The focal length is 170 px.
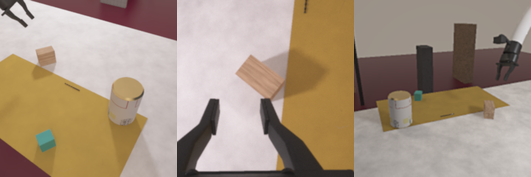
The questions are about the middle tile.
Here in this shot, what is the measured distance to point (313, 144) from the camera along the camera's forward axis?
9.89 inches

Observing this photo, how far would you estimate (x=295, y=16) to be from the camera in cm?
27.6

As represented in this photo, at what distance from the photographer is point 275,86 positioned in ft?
0.709

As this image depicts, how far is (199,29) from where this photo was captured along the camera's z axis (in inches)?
11.42

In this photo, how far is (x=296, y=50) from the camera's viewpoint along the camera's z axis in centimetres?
26.9

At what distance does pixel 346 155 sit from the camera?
0.810 ft

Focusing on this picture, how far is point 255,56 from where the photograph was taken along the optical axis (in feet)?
0.903
